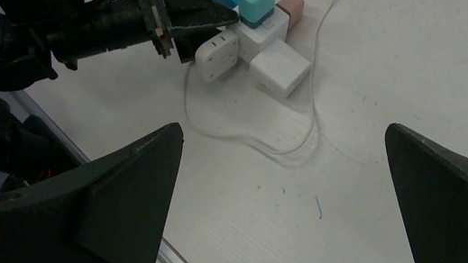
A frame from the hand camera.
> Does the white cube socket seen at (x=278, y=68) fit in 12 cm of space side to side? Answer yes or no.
yes
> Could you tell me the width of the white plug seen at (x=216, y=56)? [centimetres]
5.7 cm
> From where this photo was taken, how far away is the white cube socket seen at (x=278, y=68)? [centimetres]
41.8 cm
